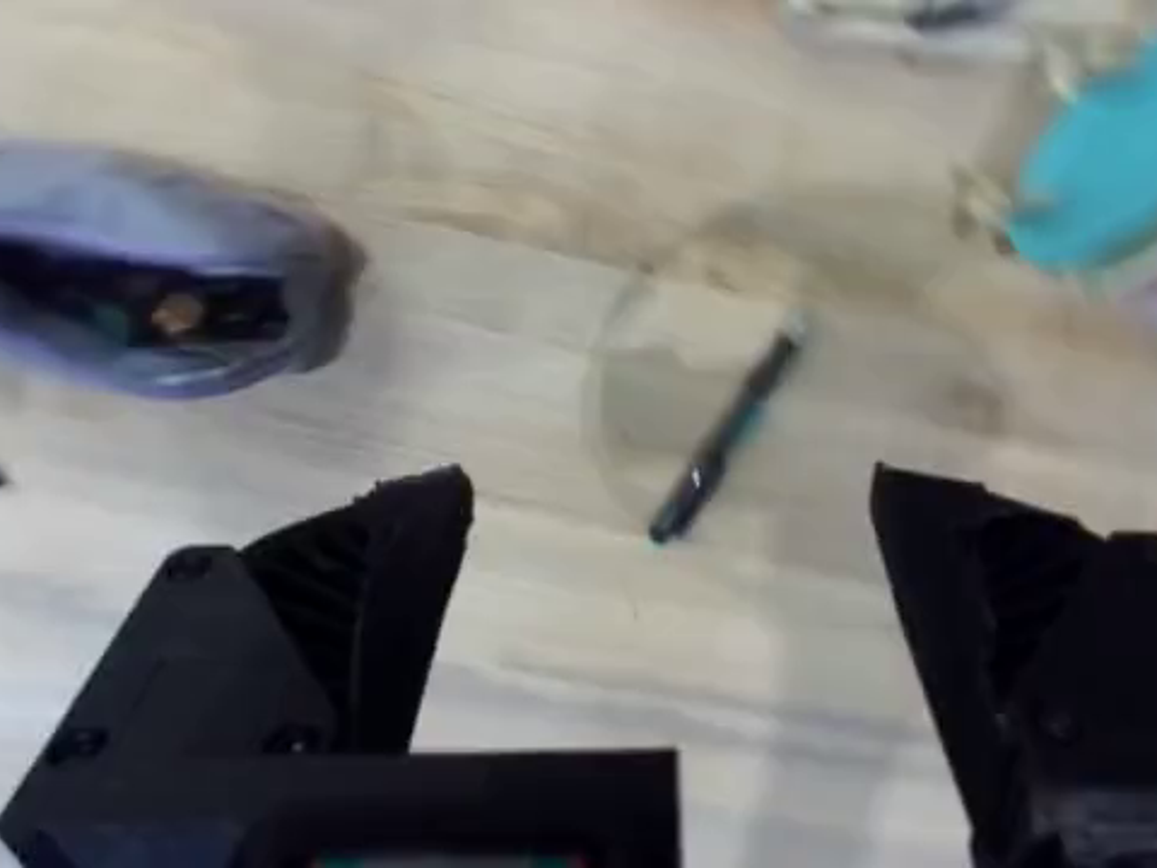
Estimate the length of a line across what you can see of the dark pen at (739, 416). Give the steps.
Real span ≈ 14.2 cm
Endpoints: (659, 543), (806, 313)
Span in the image = √((806 - 659)² + (543 - 313)²) = 273 px
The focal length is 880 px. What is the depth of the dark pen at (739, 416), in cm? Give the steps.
Distance from the camera = focal length · real span / span in the image = 880 · 14.2 / 273 = 45.8 cm
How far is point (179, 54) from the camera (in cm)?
43.6
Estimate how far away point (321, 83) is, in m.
0.44
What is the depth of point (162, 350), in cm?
40.9
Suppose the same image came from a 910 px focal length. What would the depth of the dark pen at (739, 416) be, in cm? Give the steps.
Distance from the camera = focal length · real span / span in the image = 910 · 14.2 / 273 = 47.3 cm
